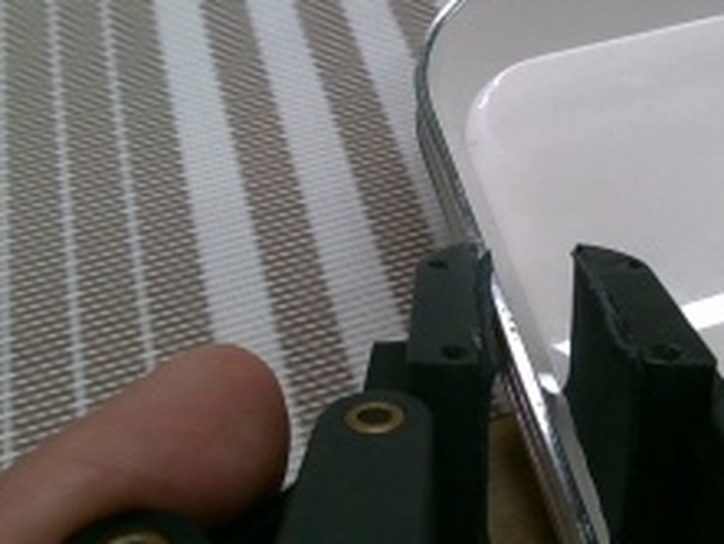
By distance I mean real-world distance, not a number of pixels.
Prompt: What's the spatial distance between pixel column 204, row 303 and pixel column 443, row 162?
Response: 5.5 centimeters

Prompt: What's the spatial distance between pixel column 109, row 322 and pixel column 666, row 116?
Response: 11.9 centimeters

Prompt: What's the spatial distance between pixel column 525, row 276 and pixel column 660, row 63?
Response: 6.7 centimeters

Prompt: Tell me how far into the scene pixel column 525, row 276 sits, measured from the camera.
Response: 12.2 centimeters

